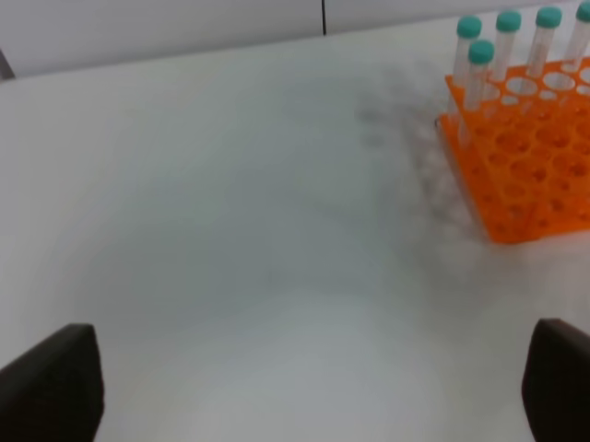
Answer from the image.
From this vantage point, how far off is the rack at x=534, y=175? 17.5 inches
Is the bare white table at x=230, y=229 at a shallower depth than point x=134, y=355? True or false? false
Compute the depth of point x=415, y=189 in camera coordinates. 19.5 inches
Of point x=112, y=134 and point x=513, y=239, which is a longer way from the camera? point x=112, y=134
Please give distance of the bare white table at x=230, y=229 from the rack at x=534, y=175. 9.8 inches
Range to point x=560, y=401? 4.1 inches
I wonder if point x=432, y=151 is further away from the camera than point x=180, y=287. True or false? true
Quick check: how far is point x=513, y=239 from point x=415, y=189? 3.7 inches
